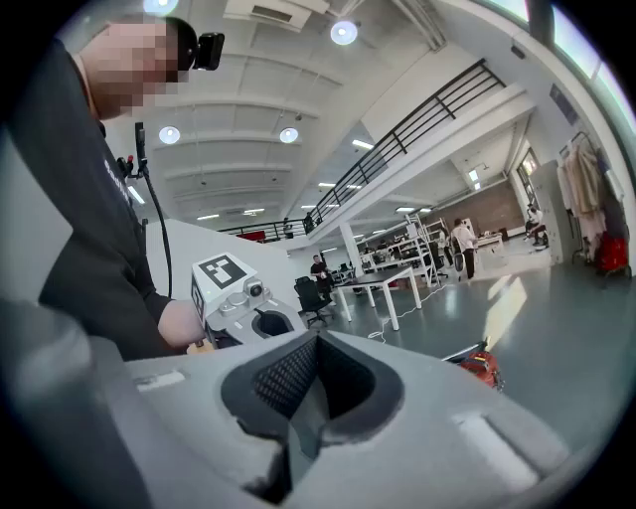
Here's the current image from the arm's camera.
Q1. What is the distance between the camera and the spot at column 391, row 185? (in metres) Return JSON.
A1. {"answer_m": 2.98}

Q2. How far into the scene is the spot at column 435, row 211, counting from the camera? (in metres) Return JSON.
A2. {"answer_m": 6.10}

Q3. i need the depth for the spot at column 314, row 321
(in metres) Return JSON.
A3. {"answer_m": 3.05}

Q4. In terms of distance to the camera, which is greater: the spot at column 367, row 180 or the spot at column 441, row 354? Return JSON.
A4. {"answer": "spot at column 367, row 180"}

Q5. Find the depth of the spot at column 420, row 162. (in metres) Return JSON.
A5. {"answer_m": 2.31}

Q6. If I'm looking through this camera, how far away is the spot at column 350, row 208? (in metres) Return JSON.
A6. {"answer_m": 4.14}

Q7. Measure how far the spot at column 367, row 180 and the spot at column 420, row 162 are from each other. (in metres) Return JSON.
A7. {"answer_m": 1.56}

